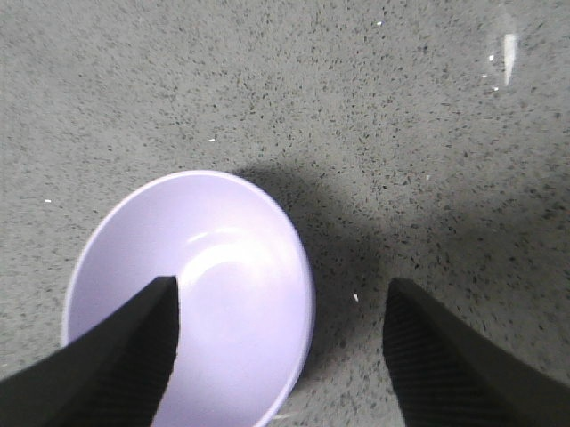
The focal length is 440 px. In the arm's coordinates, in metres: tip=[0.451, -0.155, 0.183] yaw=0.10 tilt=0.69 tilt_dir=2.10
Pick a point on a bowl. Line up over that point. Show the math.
Bowl: at (205, 227)
Where the gripper would land: (347, 309)
Error right in the picture ≈ -0.074 m
Error up in the picture ≈ 0.043 m
Picture right, in the arm's axes = (cos(yaw), sin(yaw)) = (cos(0.10), sin(0.10)) = (0.995, 0.100)
Picture up, in the arm's axes = (-sin(yaw), cos(yaw)) = (-0.100, 0.995)
Move = error right × picture right + error up × picture up = -0.074 × (0.995, 0.100) + 0.043 × (-0.100, 0.995) = (-0.078, 0.035) m
Goal = tip + move = (0.451, -0.155) + (-0.078, 0.035) = (0.373, -0.120) m
Distance to move = √((-0.078)² + 0.035²) = 0.085 m
Lined up to begin with (within 0.02 m)? 0.085 ≥ 0.02, so no
